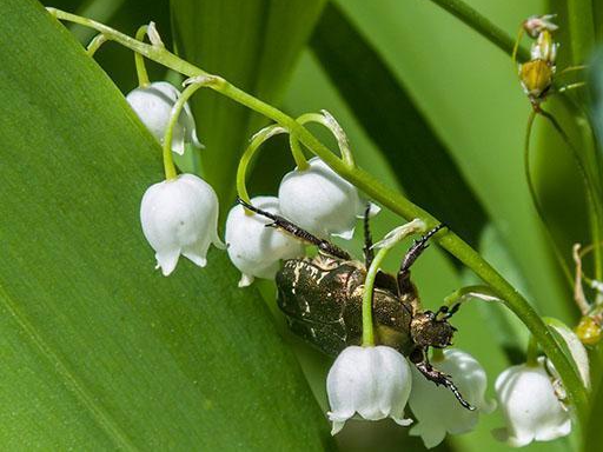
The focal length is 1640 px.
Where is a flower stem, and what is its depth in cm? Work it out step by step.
Pixel: (378, 197)
Edge pixels: (48, 8), (585, 390)
Size in pixels = sqrt((585 - 48)**2 + (390 - 8)**2) = 659 px
Physical size ~ 5.9 cm
Depth = focal length * physical size / size in pixels = 1640 * 5.9 / 659 = 14.7 cm
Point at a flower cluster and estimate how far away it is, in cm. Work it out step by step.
Pixel: (330, 217)
Edge pixels: (128, 100), (549, 439)
Size in pixels = sqrt((549 - 128)**2 + (439 - 100)**2) = 541 px
Physical size ~ 5.0 cm
Depth = focal length * physical size / size in pixels = 1640 * 5.0 / 541 = 15.2 cm
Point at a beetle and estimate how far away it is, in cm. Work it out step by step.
Pixel: (339, 300)
Edge pixels: (238, 201), (474, 406)
Size in pixels = sqrt((474 - 238)**2 + (406 - 201)**2) = 313 px
Physical size ~ 3.0 cm
Depth = focal length * physical size / size in pixels = 1640 * 3.0 / 313 = 15.7 cm
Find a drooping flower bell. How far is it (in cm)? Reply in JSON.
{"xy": [180, 220], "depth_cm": 14.7}
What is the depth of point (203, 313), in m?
0.157
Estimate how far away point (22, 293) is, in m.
0.150
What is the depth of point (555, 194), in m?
0.206
